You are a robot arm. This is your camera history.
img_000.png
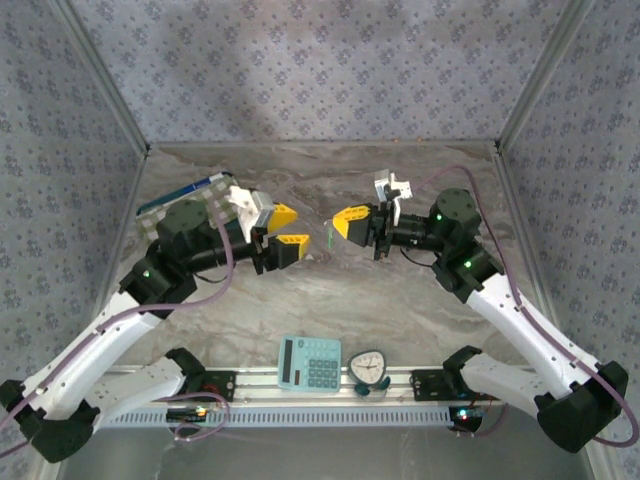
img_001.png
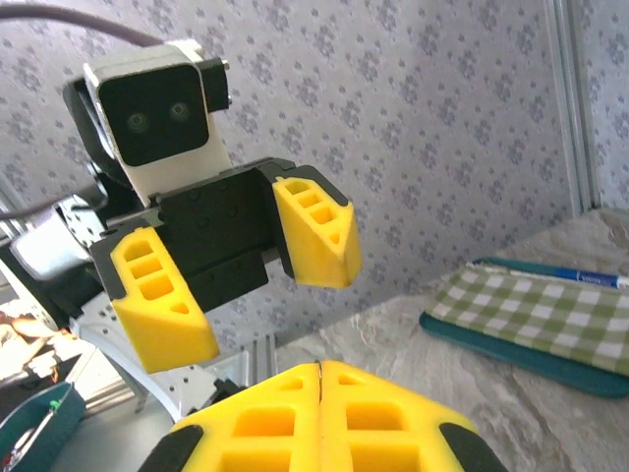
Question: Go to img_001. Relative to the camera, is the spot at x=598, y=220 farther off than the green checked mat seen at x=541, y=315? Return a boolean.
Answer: True

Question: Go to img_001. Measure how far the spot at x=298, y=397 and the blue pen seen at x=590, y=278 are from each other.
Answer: The distance is about 671 millimetres.

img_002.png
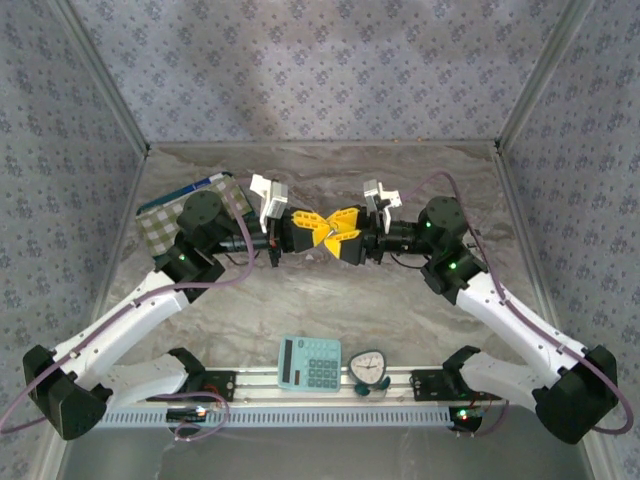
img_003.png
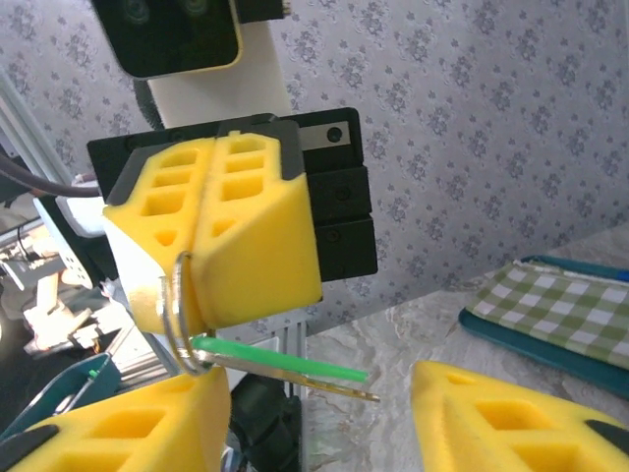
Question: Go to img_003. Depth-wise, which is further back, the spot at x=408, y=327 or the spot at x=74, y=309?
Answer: The farther one is the spot at x=74, y=309.

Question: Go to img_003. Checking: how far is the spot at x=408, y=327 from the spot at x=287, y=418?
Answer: Approximately 260 millimetres.

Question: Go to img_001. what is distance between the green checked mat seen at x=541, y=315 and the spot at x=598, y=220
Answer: 299 millimetres or so.

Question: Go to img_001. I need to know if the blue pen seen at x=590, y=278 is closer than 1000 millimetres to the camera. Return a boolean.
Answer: True

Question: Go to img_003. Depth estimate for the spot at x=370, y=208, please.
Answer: Estimated at 155 millimetres.

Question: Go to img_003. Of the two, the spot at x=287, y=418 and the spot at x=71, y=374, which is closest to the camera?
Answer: The spot at x=287, y=418 is nearer the lens.

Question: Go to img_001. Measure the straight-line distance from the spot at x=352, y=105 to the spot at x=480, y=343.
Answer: Looks like 452 millimetres.

